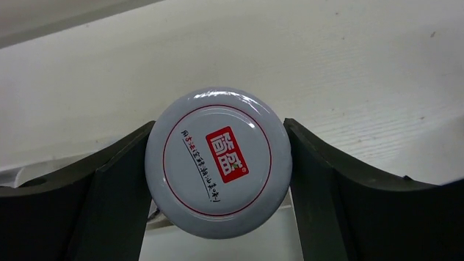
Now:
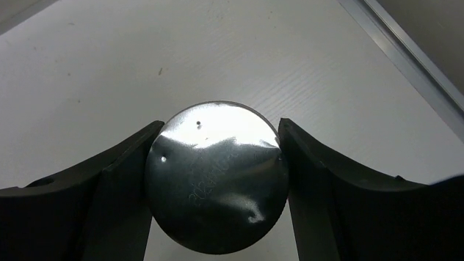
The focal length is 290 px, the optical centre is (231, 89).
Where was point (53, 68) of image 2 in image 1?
[322, 4]
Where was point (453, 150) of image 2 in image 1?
out of view
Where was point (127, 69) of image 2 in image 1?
[396, 24]
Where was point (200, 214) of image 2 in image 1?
moved
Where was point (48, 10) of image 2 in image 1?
out of view
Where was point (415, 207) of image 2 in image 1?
on the gripper
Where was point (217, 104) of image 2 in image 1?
moved
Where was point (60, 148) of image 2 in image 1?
[318, 72]
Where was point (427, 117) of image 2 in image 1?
out of view
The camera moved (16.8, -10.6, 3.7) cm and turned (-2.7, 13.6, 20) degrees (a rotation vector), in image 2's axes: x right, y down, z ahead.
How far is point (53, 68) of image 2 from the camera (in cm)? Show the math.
Match in image 1: (322, 4)
Lens distortion: small
Corrected for the turn = (322, 4) rotated by (2.7, -13.6, -20) degrees = (217, -22)
Disparity in x = 217 - 53 = 164 px
Pixels from centre = 217 - 231 = -14 px
Depth = (focal length * move right - pixels from centre * move ahead) / disparity = (290 * 16.8 - (-14) * 3.7) / 164 = (4872 - (-51.8)) / 164 = 4923.8 / 164 = 30.0 cm
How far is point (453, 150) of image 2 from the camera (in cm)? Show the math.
Match in image 1: out of view, so can't triangulate
Depth by eye ≈ 24.7 cm
